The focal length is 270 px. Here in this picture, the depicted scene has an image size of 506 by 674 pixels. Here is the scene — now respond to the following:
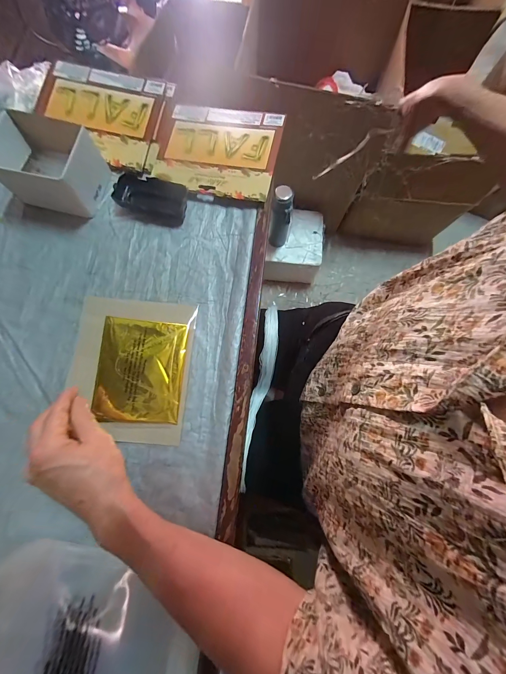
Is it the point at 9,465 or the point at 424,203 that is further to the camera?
the point at 424,203

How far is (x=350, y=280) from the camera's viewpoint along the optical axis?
1171 millimetres

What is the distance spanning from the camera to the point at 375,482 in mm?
207

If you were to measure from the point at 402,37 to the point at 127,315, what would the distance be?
1.25 metres

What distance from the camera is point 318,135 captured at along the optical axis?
794 millimetres

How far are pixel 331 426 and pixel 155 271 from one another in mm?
332

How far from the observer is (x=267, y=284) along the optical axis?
1.16 metres

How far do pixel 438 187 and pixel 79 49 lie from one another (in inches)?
45.51

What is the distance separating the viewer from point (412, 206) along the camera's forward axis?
97.4 centimetres

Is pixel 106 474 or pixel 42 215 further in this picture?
pixel 42 215

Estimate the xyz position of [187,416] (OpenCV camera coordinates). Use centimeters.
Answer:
(-8.8, 10.7, 36.2)

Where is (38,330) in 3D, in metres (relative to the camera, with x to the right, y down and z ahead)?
(-0.310, -0.009, 0.390)

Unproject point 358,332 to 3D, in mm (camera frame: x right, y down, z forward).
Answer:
(125, -5, 319)

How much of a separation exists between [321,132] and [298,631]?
1025 mm

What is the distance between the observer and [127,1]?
949 mm

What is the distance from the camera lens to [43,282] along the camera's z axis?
40.5cm

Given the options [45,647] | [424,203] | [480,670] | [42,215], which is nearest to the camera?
[480,670]

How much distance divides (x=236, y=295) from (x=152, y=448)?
23.7 cm

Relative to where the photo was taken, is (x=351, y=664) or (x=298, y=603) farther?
(x=298, y=603)

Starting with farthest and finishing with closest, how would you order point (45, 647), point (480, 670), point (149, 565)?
point (45, 647) → point (149, 565) → point (480, 670)

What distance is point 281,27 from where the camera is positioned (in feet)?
3.04

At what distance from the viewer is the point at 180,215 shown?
0.42m

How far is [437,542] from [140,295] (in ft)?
1.35
